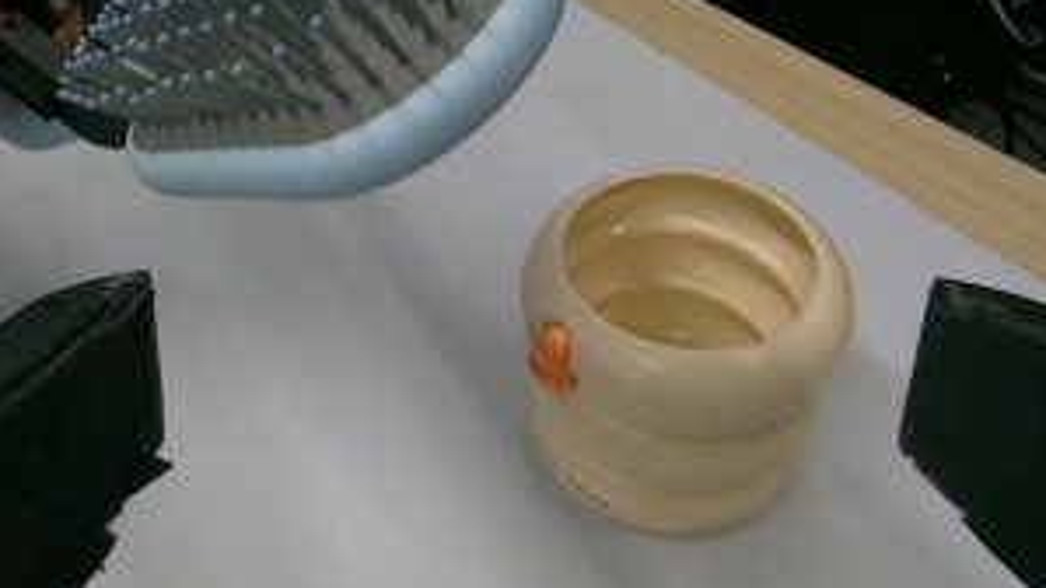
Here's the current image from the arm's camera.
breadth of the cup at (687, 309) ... 9.1 centimetres
